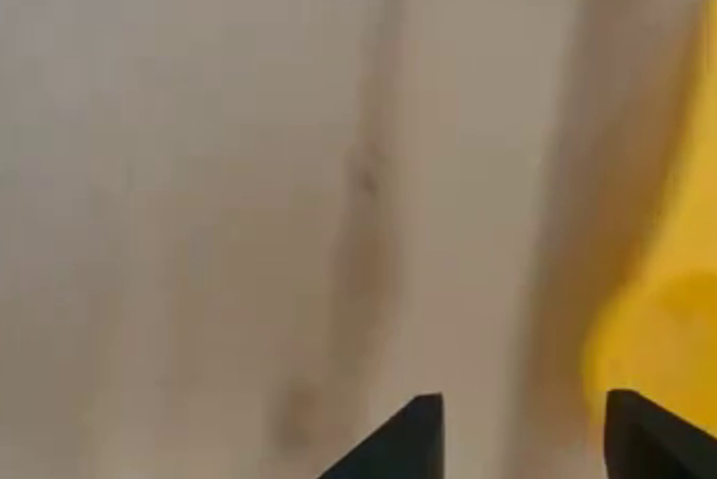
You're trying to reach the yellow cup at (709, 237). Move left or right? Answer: Right.
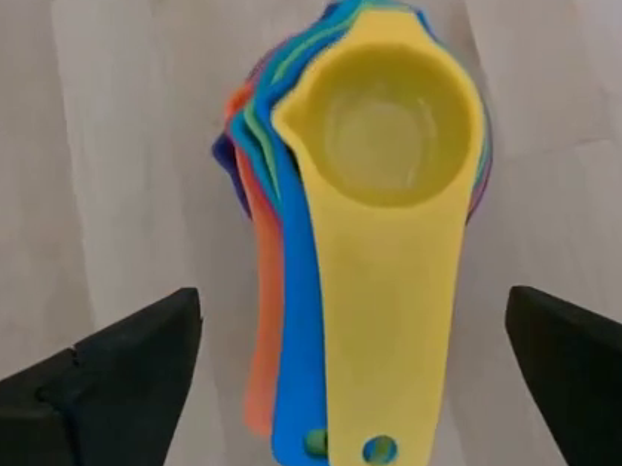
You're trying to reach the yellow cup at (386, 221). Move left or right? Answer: Right.
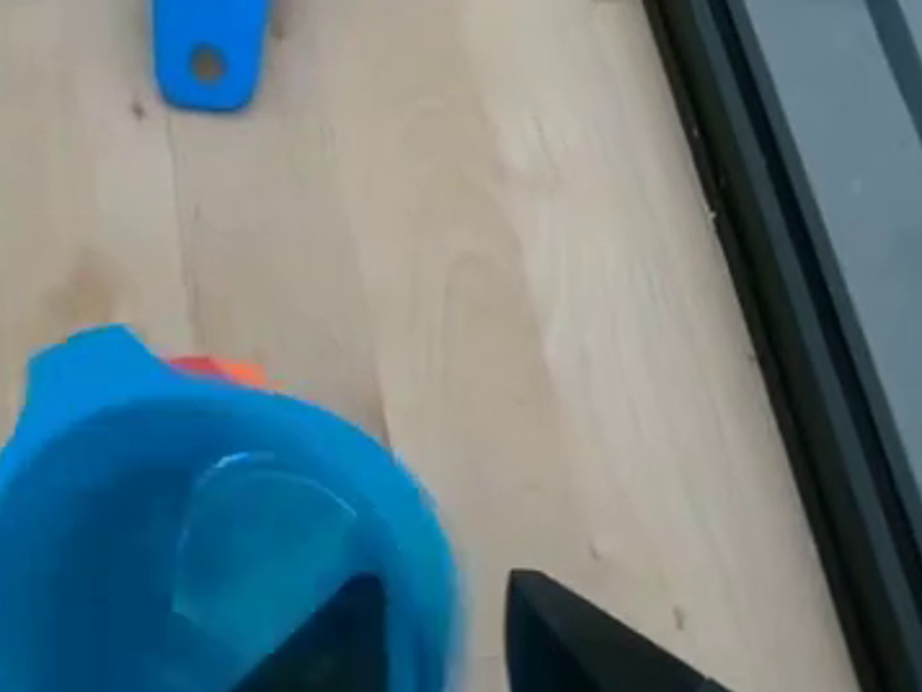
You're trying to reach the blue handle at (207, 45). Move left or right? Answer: Left.
